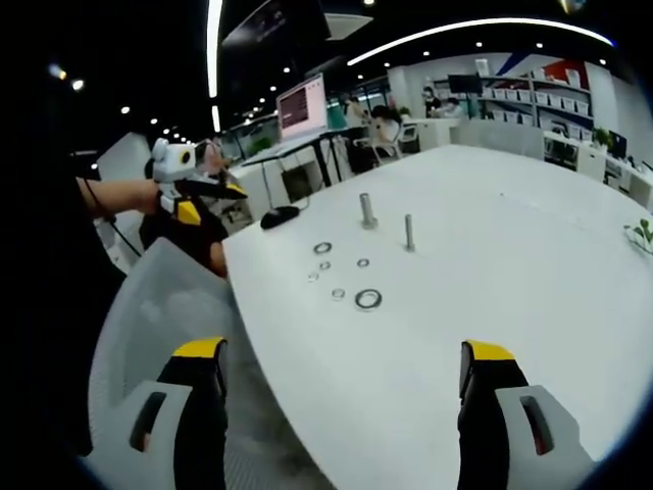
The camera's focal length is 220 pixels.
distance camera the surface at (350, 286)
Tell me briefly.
The distance from the camera to the surface at (350, 286) is 289 mm.

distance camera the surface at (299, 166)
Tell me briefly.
The distance from the camera to the surface at (299, 166) is 2229 mm.

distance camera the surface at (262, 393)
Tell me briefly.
The distance from the camera to the surface at (262, 393) is 188 mm.

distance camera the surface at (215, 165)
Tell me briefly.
The distance from the camera to the surface at (215, 165) is 2869 mm.

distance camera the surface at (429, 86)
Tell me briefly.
The distance from the camera to the surface at (429, 86) is 2804 mm.

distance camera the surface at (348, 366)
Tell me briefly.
The distance from the camera to the surface at (348, 366) is 192 mm.

